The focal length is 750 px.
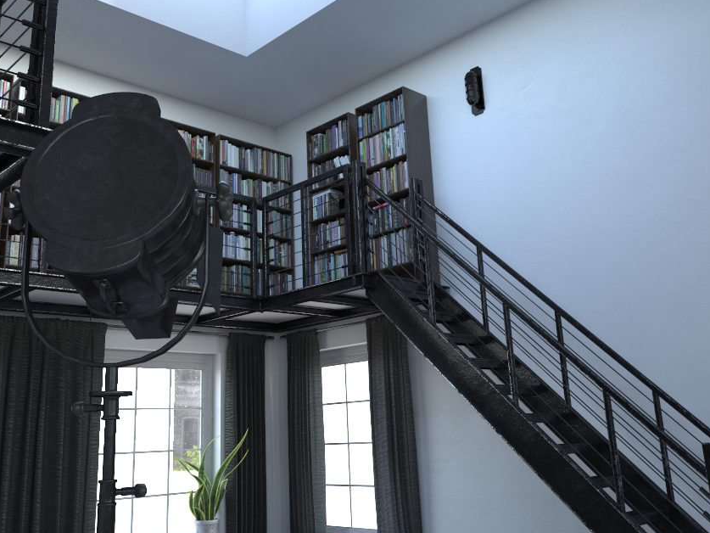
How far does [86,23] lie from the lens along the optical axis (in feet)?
18.2

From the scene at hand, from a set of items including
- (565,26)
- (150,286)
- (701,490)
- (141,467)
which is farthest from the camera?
(141,467)

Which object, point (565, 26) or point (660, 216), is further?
point (565, 26)

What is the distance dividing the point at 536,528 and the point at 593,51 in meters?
3.22

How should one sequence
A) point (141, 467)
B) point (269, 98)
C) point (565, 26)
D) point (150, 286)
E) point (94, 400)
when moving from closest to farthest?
point (150, 286), point (565, 26), point (94, 400), point (141, 467), point (269, 98)

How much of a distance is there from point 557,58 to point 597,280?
163 cm

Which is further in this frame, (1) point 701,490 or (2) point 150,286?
(1) point 701,490

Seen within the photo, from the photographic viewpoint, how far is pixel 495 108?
5667 millimetres

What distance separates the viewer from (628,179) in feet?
15.9

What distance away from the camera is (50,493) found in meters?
5.36

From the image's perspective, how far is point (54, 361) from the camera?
5.55 metres

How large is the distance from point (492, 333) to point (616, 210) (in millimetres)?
1239

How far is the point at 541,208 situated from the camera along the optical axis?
17.3ft

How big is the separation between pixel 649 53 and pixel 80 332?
4.50 metres

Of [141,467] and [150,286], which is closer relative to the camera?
[150,286]

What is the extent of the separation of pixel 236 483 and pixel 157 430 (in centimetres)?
80

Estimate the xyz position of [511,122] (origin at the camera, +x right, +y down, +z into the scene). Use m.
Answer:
(1.16, -1.07, 5.55)

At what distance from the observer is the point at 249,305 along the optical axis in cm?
587

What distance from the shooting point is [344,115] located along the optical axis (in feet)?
21.3

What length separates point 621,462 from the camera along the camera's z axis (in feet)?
14.4

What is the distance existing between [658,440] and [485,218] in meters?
2.03

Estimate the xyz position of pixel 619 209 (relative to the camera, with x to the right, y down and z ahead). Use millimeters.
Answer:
(1704, -371, 4861)

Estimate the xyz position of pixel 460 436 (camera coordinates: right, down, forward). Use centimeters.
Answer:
(76, 123, 556)
